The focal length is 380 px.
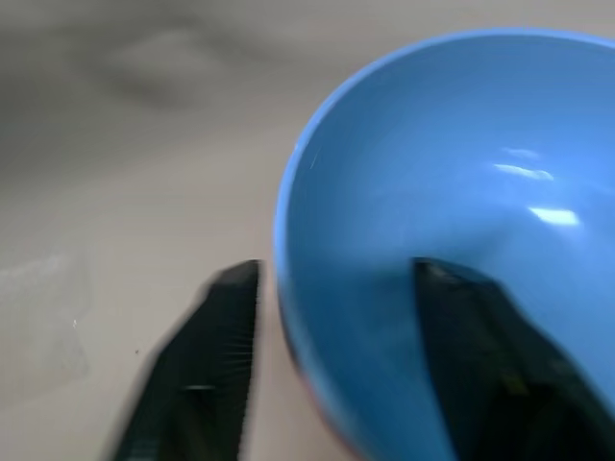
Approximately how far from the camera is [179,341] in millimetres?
71

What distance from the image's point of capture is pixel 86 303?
151 millimetres

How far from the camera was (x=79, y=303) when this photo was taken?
0.494ft

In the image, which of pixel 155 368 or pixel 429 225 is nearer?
pixel 155 368

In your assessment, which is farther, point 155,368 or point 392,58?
point 392,58

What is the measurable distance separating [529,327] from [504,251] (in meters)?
0.09

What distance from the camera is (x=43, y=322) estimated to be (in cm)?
14.6

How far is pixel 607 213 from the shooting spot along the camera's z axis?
0.14 meters

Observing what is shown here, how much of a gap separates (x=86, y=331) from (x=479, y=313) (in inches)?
5.53

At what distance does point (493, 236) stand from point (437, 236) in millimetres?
24

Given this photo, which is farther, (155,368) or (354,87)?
(354,87)

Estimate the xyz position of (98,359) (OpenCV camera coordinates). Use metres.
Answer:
(-0.076, 0.048, 0.139)

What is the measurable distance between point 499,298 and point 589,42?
106 millimetres

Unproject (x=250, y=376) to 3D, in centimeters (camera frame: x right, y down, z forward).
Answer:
(-1.1, 3.0, 7.8)

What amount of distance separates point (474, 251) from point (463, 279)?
2.67 inches

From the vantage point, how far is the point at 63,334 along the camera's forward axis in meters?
0.14

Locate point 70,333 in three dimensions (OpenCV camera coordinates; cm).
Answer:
(-8.9, 4.0, 14.5)

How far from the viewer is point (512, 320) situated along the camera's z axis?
6.7 centimetres

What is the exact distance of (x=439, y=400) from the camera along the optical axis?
80 millimetres

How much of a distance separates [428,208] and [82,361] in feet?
0.46

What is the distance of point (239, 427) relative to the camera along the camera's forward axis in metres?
0.08
